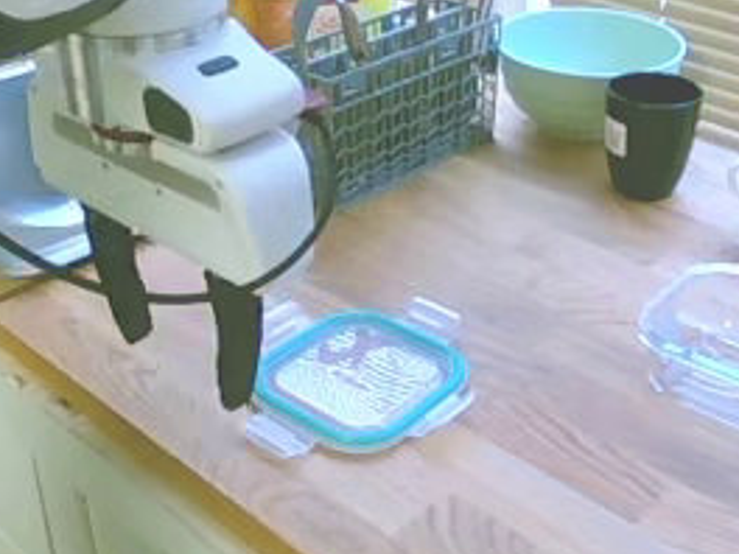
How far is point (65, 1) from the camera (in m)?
0.44
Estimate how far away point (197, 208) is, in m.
0.55
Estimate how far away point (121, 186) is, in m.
0.59
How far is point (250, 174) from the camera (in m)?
0.51
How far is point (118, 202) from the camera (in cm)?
59.8
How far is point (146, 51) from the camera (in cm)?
51.3
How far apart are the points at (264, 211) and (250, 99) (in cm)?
5.3
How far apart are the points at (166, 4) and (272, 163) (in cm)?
8.9
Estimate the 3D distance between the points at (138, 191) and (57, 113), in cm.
7.5
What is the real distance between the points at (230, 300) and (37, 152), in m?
0.16
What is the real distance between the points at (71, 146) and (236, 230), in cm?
13.6
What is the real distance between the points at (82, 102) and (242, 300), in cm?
13.2
